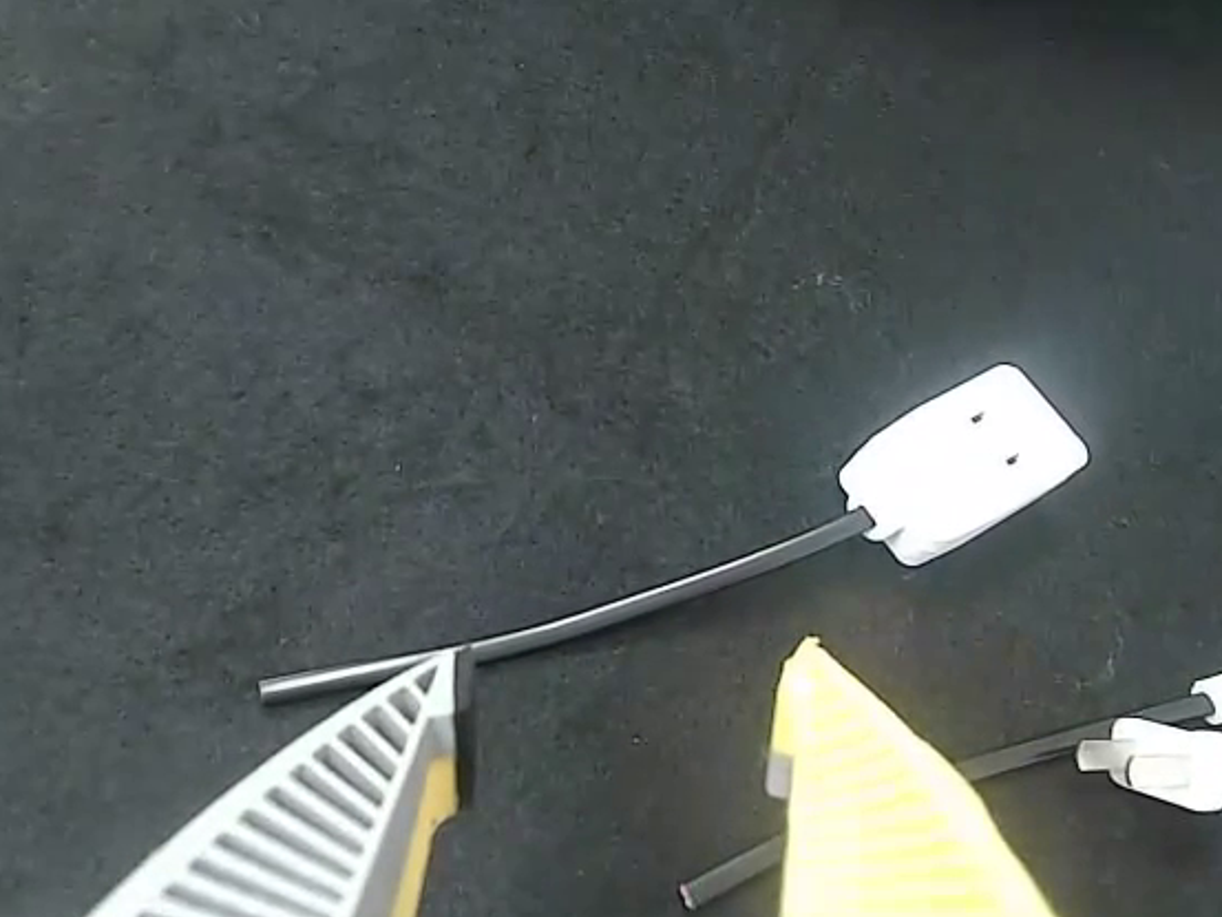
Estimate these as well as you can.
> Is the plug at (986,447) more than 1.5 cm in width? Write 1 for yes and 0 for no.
1
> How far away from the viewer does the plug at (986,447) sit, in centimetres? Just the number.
21.7
